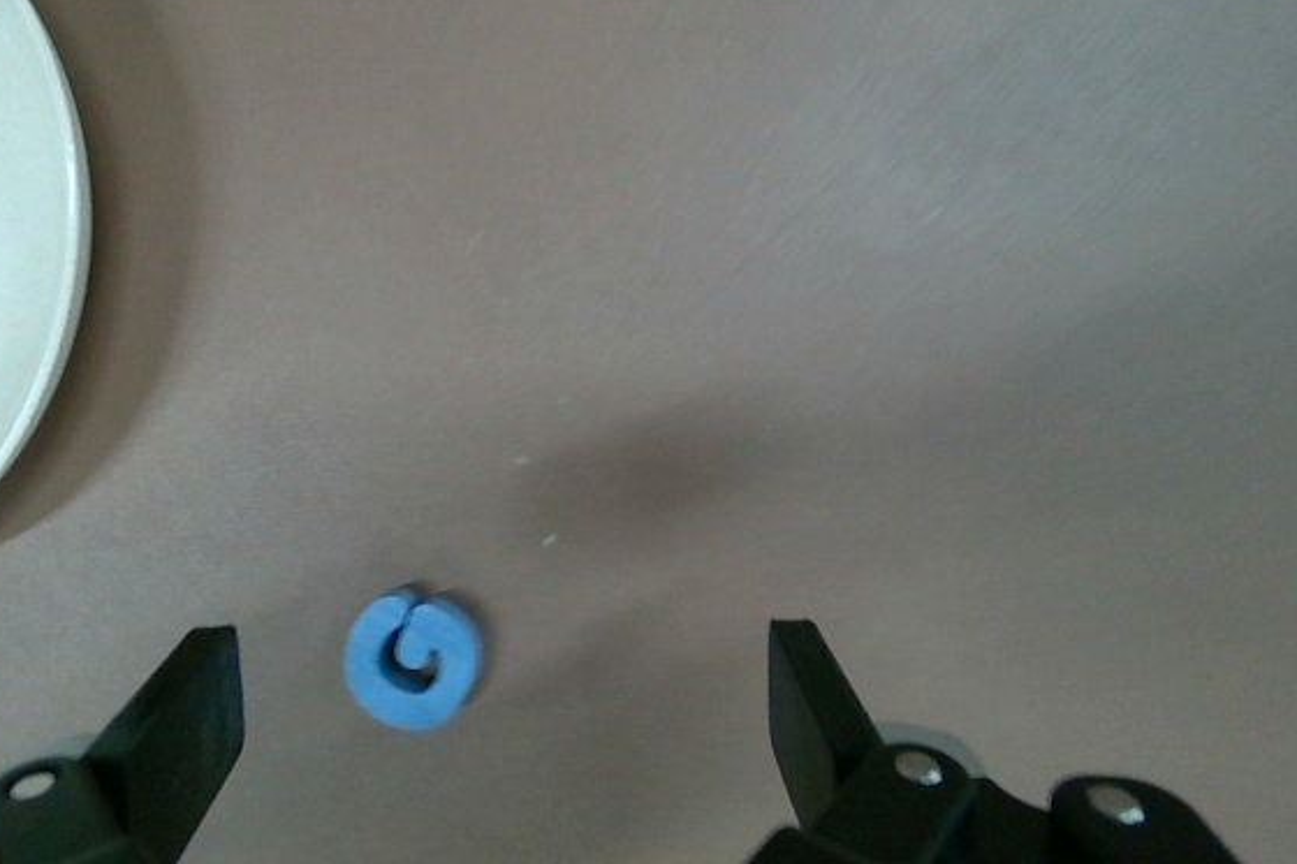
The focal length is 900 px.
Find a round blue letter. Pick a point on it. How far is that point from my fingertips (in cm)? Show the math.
Where the fingertips would meet: pixel (504, 638), depth ≈ 16.4 cm
Round blue letter: pixel (415, 659), depth ≈ 21.5 cm
Forward = object depth - fingertip depth = 21.5 - 16.4 = 5.1 cm
Right of the fingertips ≈ -2.5 cm
Down from the fingertips ≈ 2.4 cm
Straight-line distance = √(forward² + right² + down²) = √(5.1² + (-2.5)² + 2.4²) = 6.2 cm
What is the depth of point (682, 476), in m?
0.213
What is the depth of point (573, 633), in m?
0.216
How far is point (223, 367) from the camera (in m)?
0.229
